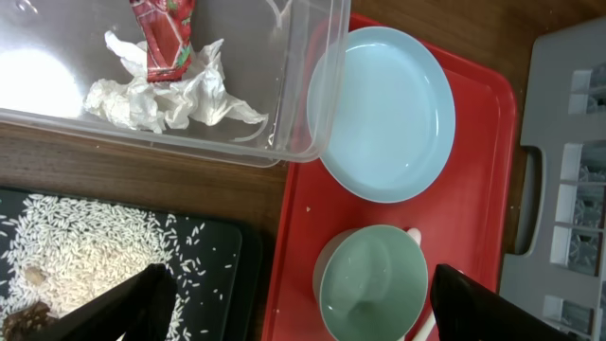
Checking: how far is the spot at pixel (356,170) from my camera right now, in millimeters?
about 329 millimeters
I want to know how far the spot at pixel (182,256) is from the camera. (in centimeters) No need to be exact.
about 27 centimeters
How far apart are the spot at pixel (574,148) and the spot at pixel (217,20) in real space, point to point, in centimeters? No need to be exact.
about 43 centimeters
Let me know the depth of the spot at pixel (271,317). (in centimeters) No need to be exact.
about 30 centimeters
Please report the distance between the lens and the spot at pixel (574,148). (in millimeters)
about 370 millimeters
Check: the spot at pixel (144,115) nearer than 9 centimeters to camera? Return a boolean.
false
